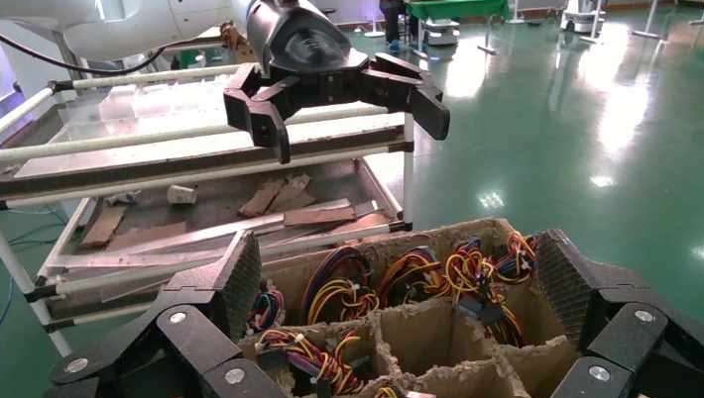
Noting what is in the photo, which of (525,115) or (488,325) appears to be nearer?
(488,325)

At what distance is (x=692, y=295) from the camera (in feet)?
5.857

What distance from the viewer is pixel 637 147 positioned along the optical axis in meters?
2.994

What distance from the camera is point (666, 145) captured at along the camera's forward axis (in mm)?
2984

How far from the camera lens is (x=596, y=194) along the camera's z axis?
2510 millimetres

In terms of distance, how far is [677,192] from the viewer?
247.9 centimetres

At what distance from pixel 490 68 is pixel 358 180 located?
137.67 inches

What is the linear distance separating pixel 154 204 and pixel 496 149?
2266mm

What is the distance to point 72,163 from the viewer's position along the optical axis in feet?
3.790

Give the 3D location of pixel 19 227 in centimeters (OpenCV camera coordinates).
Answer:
(-210.7, 18.2, 279.5)

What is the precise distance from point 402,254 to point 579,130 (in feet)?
10.863

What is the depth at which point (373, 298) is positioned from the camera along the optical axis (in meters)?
0.440

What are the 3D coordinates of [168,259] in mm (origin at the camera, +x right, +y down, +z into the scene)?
(-585, 196, 1391)

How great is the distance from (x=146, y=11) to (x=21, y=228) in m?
2.955

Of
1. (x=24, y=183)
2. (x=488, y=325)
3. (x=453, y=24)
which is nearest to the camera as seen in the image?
(x=488, y=325)

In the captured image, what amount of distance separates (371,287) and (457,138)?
2942mm

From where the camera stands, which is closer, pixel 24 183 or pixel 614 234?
pixel 24 183

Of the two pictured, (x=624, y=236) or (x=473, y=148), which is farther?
(x=473, y=148)

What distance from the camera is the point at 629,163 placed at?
9.197 feet

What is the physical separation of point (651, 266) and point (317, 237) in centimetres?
160.8

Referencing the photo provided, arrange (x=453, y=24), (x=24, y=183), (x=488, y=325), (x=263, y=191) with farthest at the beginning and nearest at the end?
1. (x=453, y=24)
2. (x=263, y=191)
3. (x=24, y=183)
4. (x=488, y=325)

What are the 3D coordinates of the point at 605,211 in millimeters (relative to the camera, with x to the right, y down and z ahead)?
(1422, 69, 2361)

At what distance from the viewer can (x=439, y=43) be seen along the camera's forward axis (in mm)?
5497
